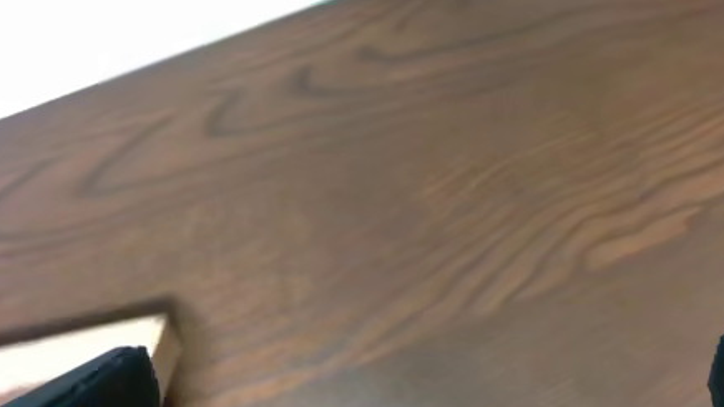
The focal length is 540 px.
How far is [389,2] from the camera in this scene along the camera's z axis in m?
0.56

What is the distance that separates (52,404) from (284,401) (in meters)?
0.42

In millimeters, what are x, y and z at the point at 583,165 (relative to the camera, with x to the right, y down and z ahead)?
(209, -36, 488)

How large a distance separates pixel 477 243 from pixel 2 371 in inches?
17.02

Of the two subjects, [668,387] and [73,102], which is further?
[73,102]

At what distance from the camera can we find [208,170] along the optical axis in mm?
534

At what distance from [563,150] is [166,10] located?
1.286 feet

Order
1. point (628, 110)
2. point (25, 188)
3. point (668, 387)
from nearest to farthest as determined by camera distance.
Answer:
point (668, 387), point (628, 110), point (25, 188)

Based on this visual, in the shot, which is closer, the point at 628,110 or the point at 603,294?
the point at 603,294

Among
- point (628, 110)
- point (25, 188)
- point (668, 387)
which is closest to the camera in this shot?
point (668, 387)

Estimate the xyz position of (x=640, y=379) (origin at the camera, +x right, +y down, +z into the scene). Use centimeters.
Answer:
(23.5, 14.9, 43.7)

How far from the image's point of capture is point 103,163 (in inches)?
21.64

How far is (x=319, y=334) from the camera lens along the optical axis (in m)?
0.48

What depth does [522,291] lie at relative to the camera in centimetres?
46.7

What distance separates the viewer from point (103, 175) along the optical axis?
1.793 feet

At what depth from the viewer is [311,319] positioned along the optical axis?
0.49 m

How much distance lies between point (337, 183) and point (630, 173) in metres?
0.27

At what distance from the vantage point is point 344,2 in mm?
562

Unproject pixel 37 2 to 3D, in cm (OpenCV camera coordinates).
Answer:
(-26.0, -16.2, 45.2)

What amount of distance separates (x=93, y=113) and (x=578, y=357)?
519mm

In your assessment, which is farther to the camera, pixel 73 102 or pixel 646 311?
pixel 73 102

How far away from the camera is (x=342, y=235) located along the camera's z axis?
50.2 centimetres

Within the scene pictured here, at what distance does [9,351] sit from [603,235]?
1.768 ft
